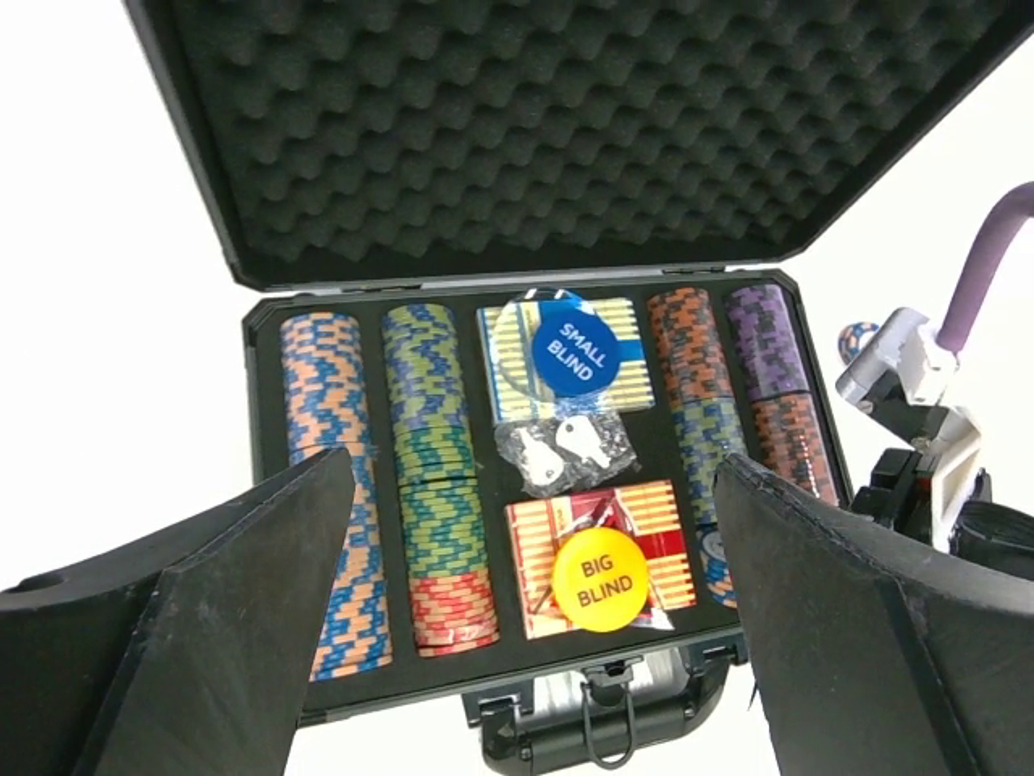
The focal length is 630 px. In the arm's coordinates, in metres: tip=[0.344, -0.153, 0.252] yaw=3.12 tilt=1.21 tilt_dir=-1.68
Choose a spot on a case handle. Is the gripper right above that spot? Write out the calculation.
Case handle: at (606, 728)
Spot straight below the gripper: (454, 538)
Error right in the image ≈ 0.089 m
Error up in the image ≈ -0.094 m
Image right, in the arm's axes = (cos(yaw), sin(yaw)) = (cos(3.12), sin(3.12)) = (-1.000, 0.022)
Image up, in the arm's axes = (-sin(yaw), cos(yaw)) = (-0.022, -1.000)
Move = error right × image right + error up × image up = 0.089 × (-1.000, 0.022) + (-0.094) × (-0.022, -1.000) = (-0.087, 0.096) m
New position = tip + move = (0.344, -0.153) + (-0.087, 0.096) = (0.257, -0.057) m
Distance to move = √((-0.087)² + 0.096²) = 0.130 m
Lined up (within 0.02 m)? 0.130 ≥ 0.02, so no
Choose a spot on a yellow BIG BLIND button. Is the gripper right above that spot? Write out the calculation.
Yellow BIG BLIND button: at (600, 589)
Spot straight below the gripper: (454, 538)
Error right in the image ≈ 0.070 m
Error up in the image ≈ -0.024 m
Image right, in the arm's axes = (cos(yaw), sin(yaw)) = (cos(3.12), sin(3.12)) = (-1.000, 0.022)
Image up, in the arm's axes = (-sin(yaw), cos(yaw)) = (-0.022, -1.000)
Move = error right × image right + error up × image up = 0.070 × (-1.000, 0.022) + (-0.024) × (-0.022, -1.000) = (-0.069, 0.026) m
New position = tip + move = (0.344, -0.153) + (-0.069, 0.026) = (0.275, -0.127) m
Distance to move = √((-0.069)² + 0.026²) = 0.074 m
Lined up (within 0.02 m)? 0.074 ≥ 0.02, so no
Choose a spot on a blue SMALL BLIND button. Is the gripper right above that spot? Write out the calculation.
Blue SMALL BLIND button: at (566, 341)
Spot straight below the gripper: (454, 538)
Error right in the image ≈ 0.054 m
Error up in the image ≈ 0.101 m
Image right, in the arm's axes = (cos(yaw), sin(yaw)) = (cos(3.12), sin(3.12)) = (-1.000, 0.022)
Image up, in the arm's axes = (-sin(yaw), cos(yaw)) = (-0.022, -1.000)
Move = error right × image right + error up × image up = 0.054 × (-1.000, 0.022) + 0.101 × (-0.022, -1.000) = (-0.056, -0.100) m
New position = tip + move = (0.344, -0.153) + (-0.056, -0.100) = (0.288, -0.253) m
Distance to move = √((-0.056)² + (-0.100)²) = 0.115 m
Lined up (within 0.02 m)? 0.115 ≥ 0.02, so no
